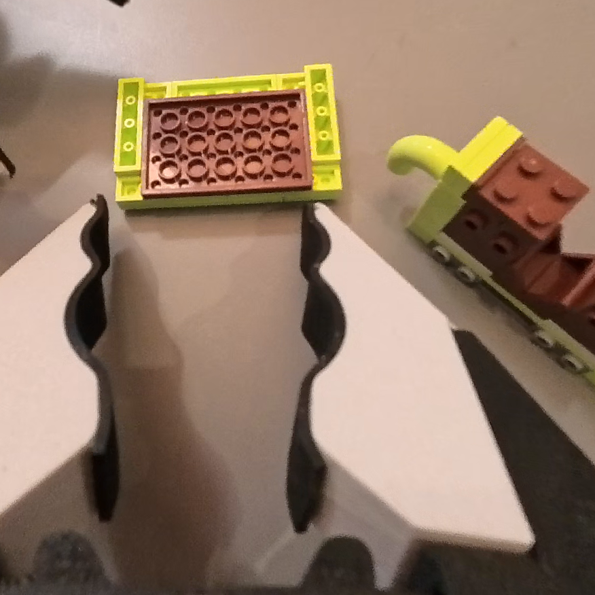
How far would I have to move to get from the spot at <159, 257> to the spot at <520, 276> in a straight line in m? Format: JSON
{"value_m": 0.094}
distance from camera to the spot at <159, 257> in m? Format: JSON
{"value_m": 0.155}
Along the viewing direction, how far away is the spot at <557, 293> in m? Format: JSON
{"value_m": 0.146}
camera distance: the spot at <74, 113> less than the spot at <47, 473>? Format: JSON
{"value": false}
